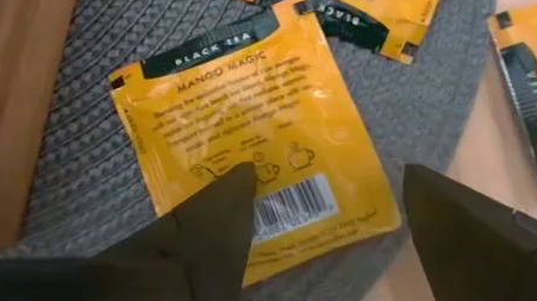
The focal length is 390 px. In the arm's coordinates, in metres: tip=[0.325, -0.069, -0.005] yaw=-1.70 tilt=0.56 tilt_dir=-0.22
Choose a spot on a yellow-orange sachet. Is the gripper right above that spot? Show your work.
Yellow-orange sachet: at (239, 146)
Where the gripper would land: (333, 179)
Error right in the image ~ -0.026 m
Error up in the image ~ 0.010 m
Image right, in the arm's axes = (cos(yaw), sin(yaw)) = (cos(-1.70), sin(-1.70)) = (-0.129, -0.992)
Image up, in the arm's axes = (-sin(yaw), cos(yaw)) = (0.992, -0.129)
Move = error right * image right + error up * image up = -0.026 * (-0.129, -0.992) + 0.010 * (0.992, -0.129) = (0.013, 0.025) m
Target = tip + move = (0.325, -0.069) + (0.013, 0.025) = (0.338, -0.044) m
Length of the move = sqrt(0.013**2 + 0.025**2) = 0.028 m
Lined up (within 0.02 m)? 0.028 >= 0.02, so no
